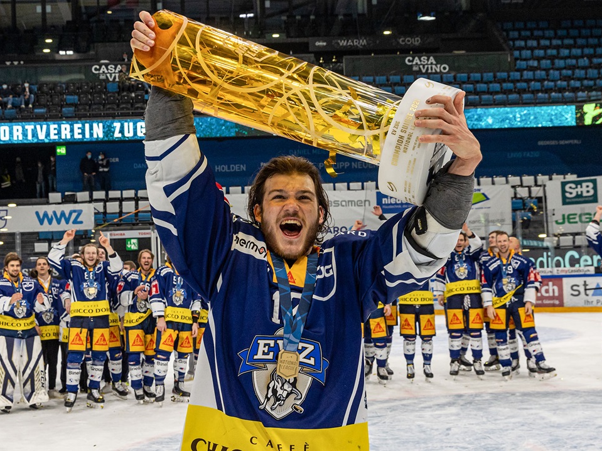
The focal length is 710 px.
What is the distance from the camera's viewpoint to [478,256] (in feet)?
30.3

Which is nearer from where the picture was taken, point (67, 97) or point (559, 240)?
point (559, 240)

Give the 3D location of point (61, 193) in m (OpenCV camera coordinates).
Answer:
(-7.61, -1.02, 22.50)

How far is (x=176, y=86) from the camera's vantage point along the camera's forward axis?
1.80m

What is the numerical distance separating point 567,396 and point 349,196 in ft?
31.1

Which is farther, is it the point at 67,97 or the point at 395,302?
the point at 67,97

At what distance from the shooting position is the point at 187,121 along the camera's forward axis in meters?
1.83

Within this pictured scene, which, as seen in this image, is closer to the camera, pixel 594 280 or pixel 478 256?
pixel 478 256

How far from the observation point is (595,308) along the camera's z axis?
1585cm

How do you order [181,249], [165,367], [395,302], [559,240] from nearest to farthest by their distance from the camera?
[181,249], [165,367], [395,302], [559,240]

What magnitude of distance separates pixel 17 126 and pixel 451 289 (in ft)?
56.6

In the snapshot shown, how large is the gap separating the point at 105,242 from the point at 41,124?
1609 cm

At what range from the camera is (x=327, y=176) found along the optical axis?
23.9 metres

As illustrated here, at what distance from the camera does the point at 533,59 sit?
25370 millimetres

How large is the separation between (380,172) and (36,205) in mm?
16202

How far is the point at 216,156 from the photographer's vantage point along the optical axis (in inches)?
985

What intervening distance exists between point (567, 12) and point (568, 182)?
1382 cm

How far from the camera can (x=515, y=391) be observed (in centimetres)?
801

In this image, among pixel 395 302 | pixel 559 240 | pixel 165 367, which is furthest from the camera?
pixel 559 240

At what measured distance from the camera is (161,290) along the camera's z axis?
27.2 ft

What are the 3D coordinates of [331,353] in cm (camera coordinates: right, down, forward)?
(8, 33, 182)

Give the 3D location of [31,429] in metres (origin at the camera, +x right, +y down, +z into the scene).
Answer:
(-2.67, 2.02, 7.02)

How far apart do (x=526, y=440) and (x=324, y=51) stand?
895 inches
